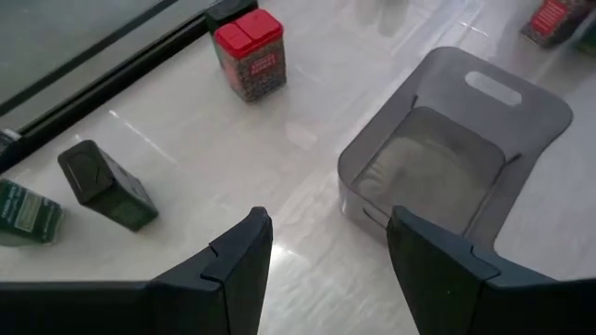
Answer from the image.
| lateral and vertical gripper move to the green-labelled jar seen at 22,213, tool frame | left by 255 mm; down by 70 mm |
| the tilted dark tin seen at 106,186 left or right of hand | left |
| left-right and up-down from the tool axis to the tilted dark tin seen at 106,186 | left by 163 mm; down by 37 mm |
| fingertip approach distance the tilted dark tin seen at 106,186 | 120 mm |
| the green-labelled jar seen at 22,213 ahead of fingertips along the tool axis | 136 mm |
